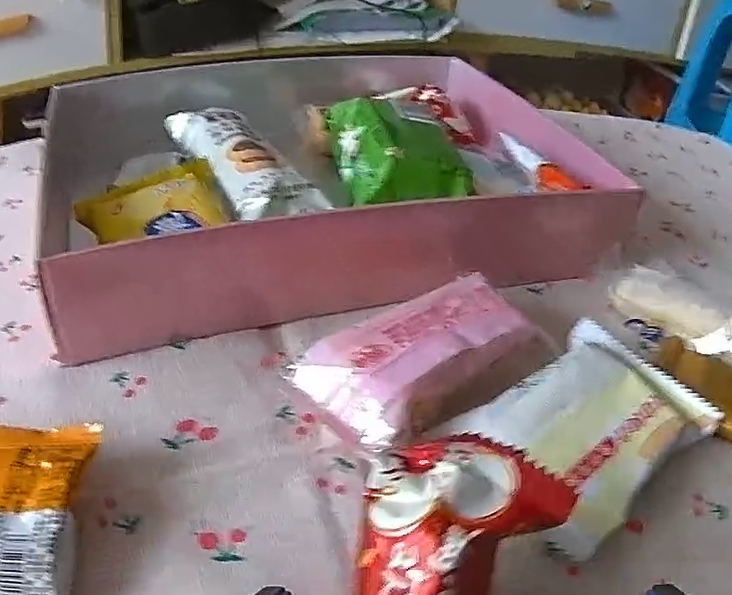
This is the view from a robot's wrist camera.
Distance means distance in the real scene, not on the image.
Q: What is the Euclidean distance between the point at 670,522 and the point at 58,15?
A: about 1034 mm
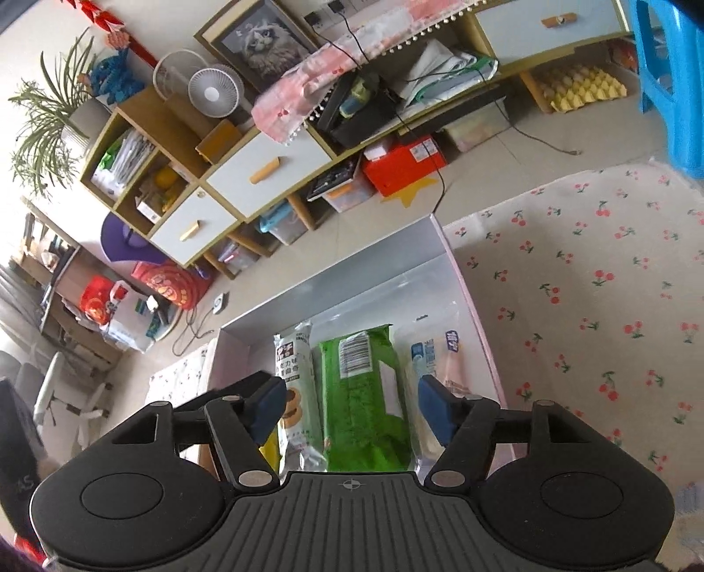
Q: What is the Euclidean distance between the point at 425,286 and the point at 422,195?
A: about 687 mm
